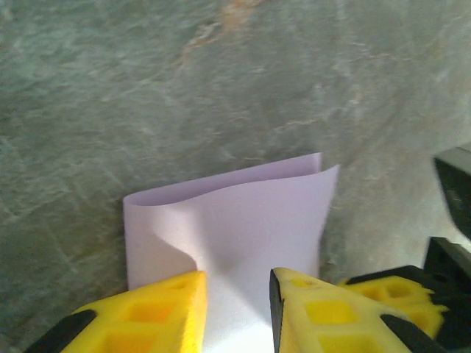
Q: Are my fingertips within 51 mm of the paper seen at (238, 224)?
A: yes
